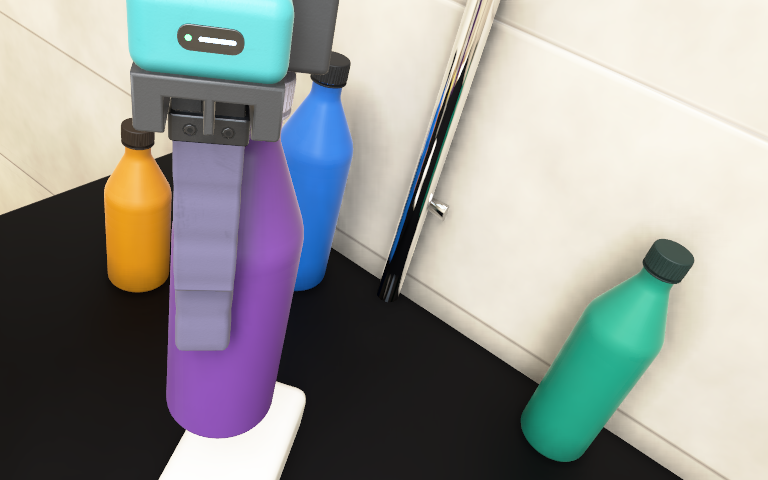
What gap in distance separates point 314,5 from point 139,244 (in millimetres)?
428

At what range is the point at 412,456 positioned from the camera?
1.833 ft

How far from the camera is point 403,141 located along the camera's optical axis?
63.8 centimetres

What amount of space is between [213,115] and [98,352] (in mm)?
446

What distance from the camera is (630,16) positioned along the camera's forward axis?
0.471 metres

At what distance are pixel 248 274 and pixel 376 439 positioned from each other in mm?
329

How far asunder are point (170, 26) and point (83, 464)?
0.424 m

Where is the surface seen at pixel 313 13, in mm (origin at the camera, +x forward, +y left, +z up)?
(231, 26, 85)

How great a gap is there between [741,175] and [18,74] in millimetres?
1063

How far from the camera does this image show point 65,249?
656mm

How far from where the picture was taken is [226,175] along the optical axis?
0.232m

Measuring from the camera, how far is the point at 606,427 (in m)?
0.638

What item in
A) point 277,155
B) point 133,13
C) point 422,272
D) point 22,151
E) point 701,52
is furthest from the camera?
point 22,151

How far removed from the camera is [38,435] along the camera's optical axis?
493 millimetres

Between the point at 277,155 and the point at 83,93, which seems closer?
the point at 277,155

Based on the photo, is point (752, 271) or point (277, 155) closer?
point (277, 155)

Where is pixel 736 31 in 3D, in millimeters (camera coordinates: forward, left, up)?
(437, -249, 147)

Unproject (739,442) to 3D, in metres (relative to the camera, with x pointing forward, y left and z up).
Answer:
(0.561, -0.323, -0.184)

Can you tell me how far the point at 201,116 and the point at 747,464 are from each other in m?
0.584

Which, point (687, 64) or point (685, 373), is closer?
point (687, 64)

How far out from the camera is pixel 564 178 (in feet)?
1.819

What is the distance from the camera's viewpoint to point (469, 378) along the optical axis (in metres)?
0.648

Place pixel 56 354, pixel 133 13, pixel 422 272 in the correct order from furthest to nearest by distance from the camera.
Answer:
pixel 422 272 > pixel 56 354 > pixel 133 13
